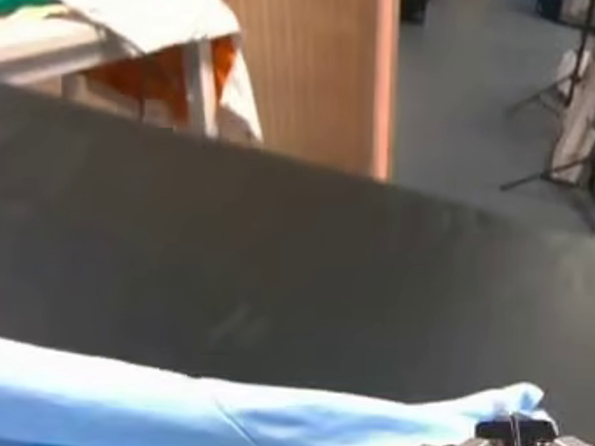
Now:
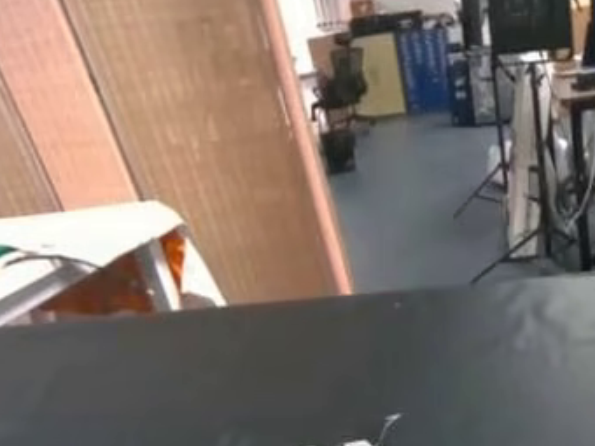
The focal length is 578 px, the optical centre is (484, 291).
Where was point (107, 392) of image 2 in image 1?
[126, 209]
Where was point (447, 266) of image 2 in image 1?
[484, 162]
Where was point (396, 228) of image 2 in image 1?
[446, 103]
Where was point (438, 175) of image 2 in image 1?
[505, 63]
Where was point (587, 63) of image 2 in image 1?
out of view
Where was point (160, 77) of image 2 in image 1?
out of view
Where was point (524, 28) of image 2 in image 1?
out of view
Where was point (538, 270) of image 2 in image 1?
[572, 198]
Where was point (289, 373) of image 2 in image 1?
[316, 255]
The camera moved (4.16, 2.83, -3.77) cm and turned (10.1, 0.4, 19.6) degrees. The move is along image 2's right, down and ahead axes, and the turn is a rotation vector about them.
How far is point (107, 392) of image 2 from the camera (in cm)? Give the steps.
Same point in image 1: (126, 209)
Lens distortion: small
Without the rotation = (126, 209) rotated by (-10.1, -0.4, -19.6) degrees = (128, 436)
Shift in y = 436 - 392 = 44 px
Pixels from centre = 436 - 291 = 145 px
Depth = (focal length * move down - pixels from centre * move ahead) / shift = (578 * 2.83 - 145 * (-3.77)) / 44 = (1635.74 - (-546.65)) / 44 = 2182.39 / 44 = 49.6 cm
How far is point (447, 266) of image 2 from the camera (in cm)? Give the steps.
Same point in image 1: (484, 162)
Lens distortion: small
Without the rotation = (484, 162) rotated by (-10.1, -0.4, -19.6) degrees = (455, 272)
Shift in x = 455 - 447 = 8 px, too small to triangulate
Estimated depth: about 280.4 cm
